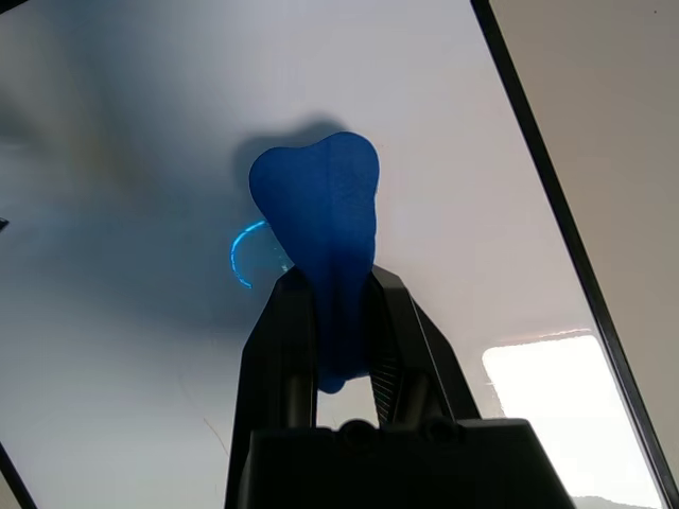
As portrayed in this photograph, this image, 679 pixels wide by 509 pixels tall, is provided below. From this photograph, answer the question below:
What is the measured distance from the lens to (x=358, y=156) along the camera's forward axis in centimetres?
12.8

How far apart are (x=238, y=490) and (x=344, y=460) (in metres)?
0.017

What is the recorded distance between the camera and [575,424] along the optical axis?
7.23 inches

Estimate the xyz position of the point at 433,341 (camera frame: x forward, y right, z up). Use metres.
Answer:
(0.094, 0.022, -0.020)

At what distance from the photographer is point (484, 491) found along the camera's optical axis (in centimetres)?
6.0

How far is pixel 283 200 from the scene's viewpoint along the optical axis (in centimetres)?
12.7

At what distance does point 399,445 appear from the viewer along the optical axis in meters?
0.063

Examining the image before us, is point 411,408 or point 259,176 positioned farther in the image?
point 259,176

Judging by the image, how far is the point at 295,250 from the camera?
0.409 ft

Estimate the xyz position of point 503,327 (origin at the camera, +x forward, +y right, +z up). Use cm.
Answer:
(17.4, 7.1, -3.1)

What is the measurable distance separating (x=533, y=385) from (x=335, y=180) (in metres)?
0.128

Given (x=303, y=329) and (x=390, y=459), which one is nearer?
(x=390, y=459)

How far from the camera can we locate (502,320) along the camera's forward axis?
17.4cm

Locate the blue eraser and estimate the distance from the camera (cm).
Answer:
(319, 206), 12.7 cm

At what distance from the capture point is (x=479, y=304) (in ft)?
0.564
